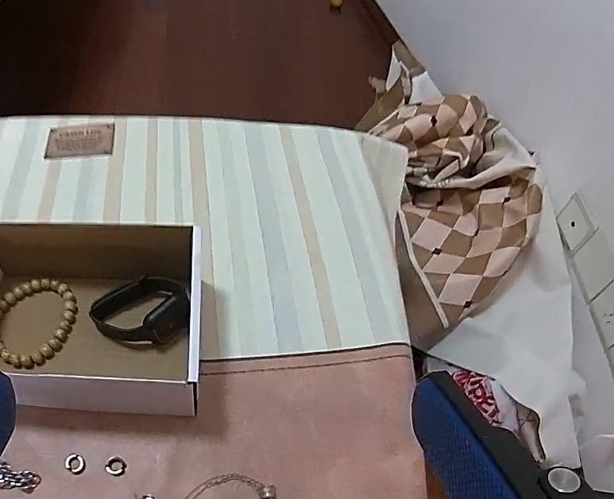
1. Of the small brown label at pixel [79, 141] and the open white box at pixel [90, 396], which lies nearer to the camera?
The open white box, I think.
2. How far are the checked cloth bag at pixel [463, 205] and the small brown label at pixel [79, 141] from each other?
My estimate is 65 cm.
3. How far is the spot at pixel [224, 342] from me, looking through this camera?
It's about 37 cm away.
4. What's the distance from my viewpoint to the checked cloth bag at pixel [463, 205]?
It's about 85 cm away.
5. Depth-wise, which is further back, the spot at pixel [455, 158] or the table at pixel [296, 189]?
The spot at pixel [455, 158] is deeper.
